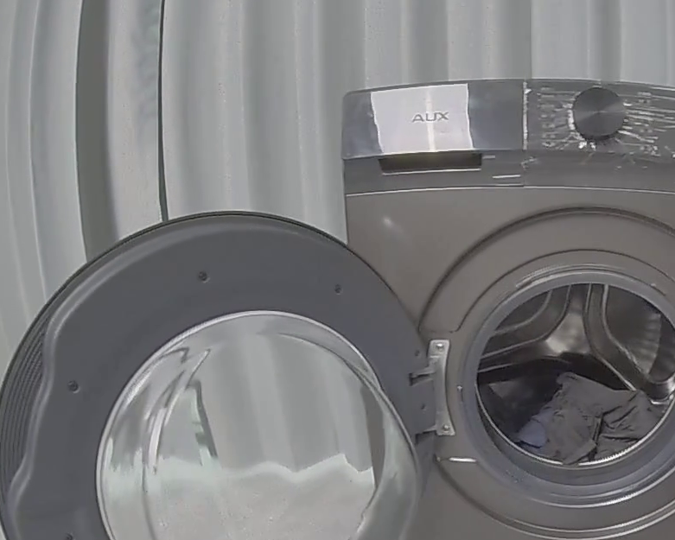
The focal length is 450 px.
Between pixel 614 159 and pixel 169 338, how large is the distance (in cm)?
47.1

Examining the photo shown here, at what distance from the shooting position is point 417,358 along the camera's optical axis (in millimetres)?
505

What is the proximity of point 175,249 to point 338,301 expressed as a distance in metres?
0.158

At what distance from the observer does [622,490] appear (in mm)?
462

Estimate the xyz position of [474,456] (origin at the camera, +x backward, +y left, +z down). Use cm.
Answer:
(-54.8, -17.8, 24.8)

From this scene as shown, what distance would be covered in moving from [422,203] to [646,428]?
48.2 centimetres

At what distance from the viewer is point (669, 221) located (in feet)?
1.389

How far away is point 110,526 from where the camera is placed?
0.332 meters

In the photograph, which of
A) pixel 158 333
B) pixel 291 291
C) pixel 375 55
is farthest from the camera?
pixel 375 55

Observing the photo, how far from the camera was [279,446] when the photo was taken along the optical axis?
1.371 feet

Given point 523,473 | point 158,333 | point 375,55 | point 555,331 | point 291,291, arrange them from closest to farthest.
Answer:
point 158,333 → point 291,291 → point 523,473 → point 555,331 → point 375,55

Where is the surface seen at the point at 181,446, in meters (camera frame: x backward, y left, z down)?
(-0.364, 0.137, 0.137)

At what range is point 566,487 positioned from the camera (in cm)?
50.0

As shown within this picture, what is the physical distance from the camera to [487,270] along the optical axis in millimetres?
524

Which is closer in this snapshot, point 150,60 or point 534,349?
point 534,349

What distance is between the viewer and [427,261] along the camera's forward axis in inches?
21.45

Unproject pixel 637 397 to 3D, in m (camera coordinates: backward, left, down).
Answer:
(-0.598, -0.482, 0.188)

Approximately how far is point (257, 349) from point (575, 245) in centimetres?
36.3

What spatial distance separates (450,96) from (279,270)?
0.923ft

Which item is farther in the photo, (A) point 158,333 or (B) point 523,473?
(B) point 523,473

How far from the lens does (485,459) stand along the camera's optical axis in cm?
54.2

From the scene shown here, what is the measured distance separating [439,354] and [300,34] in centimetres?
92.0

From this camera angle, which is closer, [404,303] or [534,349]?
[404,303]
